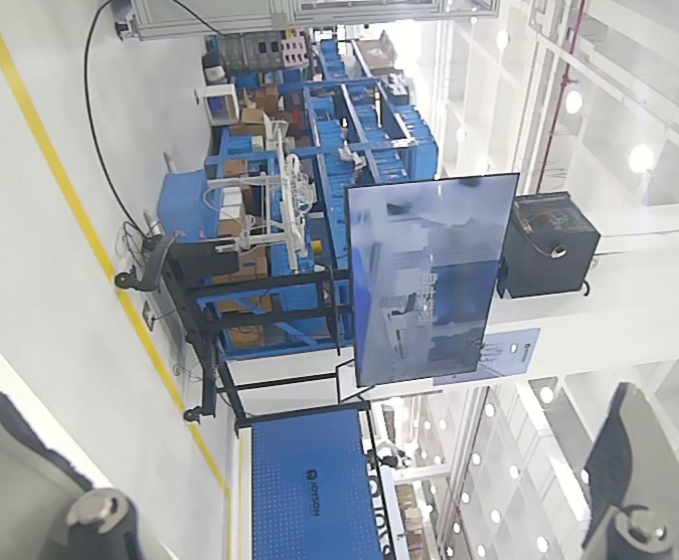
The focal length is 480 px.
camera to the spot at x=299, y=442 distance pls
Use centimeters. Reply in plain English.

The depth of the spot at x=299, y=442 is 375.2 cm.

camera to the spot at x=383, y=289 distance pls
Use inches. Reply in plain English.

The camera is separated from the spot at x=383, y=289 by 100.9 in.

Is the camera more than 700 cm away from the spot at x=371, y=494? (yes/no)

No.

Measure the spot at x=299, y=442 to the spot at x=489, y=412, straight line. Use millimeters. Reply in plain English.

Measured in 3D, the distance from the spot at x=299, y=442 to the spot at x=489, y=412 is 3550 mm.

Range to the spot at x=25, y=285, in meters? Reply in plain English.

The depth of the spot at x=25, y=285 is 1.529 m.

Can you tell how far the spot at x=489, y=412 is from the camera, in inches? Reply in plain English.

The distance between the lens and the spot at x=489, y=412 is 249.0 in.

